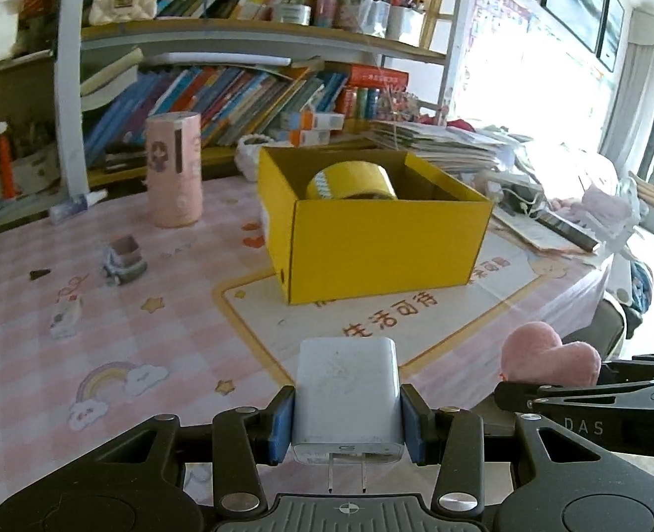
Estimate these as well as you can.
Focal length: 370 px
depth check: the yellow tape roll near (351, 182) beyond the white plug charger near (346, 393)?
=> Yes
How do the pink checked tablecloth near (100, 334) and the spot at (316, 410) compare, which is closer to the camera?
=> The spot at (316, 410)
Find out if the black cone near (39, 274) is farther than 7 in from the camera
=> Yes
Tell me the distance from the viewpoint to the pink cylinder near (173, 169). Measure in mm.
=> Around 482 mm
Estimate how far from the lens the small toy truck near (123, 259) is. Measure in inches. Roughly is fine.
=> Around 15 in
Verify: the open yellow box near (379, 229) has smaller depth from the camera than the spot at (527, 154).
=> Yes
